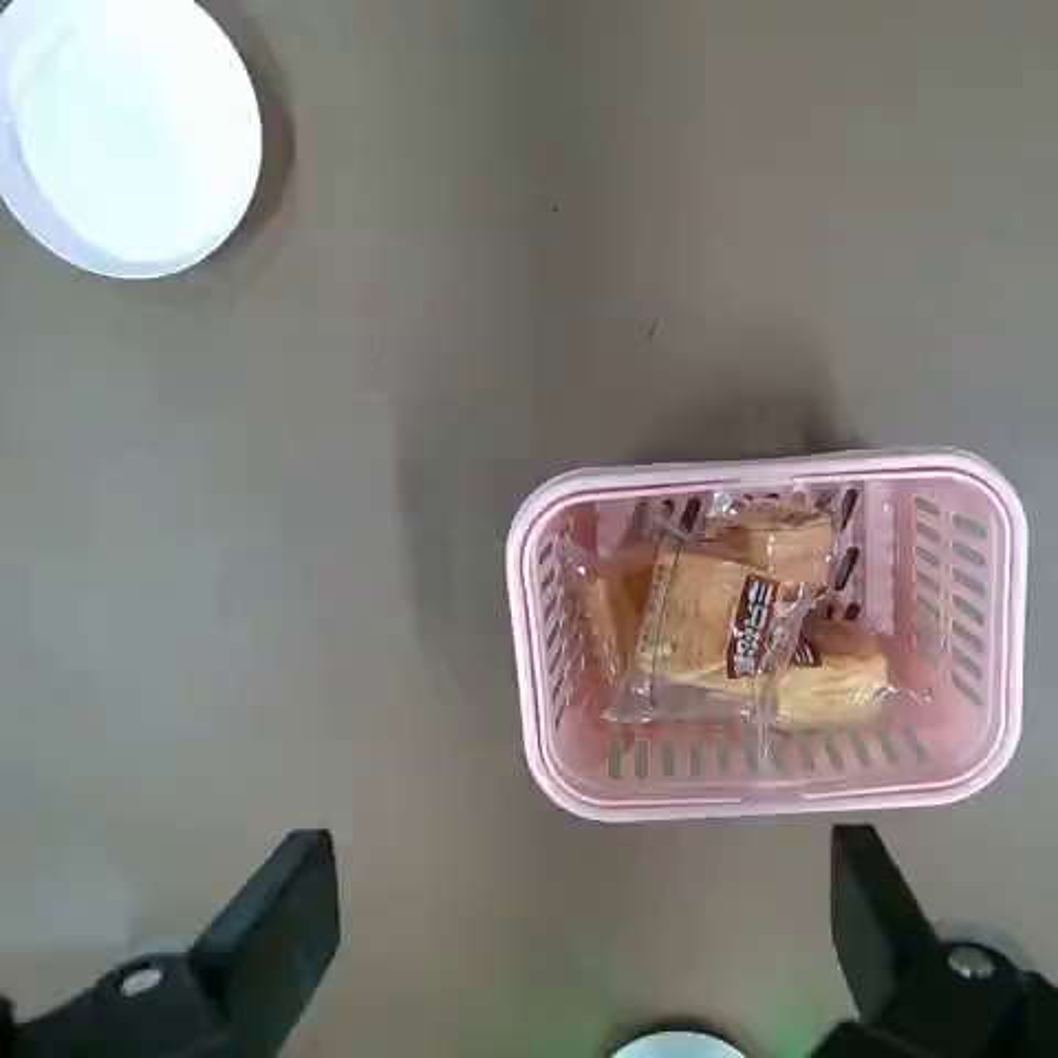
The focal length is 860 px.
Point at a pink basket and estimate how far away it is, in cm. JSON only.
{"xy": [935, 523], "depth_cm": 52.5}
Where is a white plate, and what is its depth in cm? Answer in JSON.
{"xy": [117, 122], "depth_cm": 55.6}
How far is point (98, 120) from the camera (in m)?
0.556
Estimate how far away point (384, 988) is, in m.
0.690
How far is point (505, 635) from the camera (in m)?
0.624
